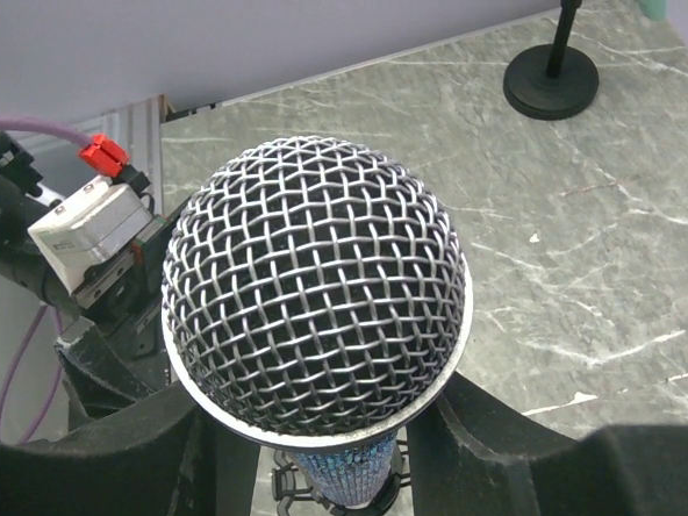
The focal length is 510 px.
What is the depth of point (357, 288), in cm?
7.4
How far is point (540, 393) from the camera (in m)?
0.498
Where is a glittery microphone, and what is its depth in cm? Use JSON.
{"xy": [315, 316], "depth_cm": 7.3}
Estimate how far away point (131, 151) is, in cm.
71.2
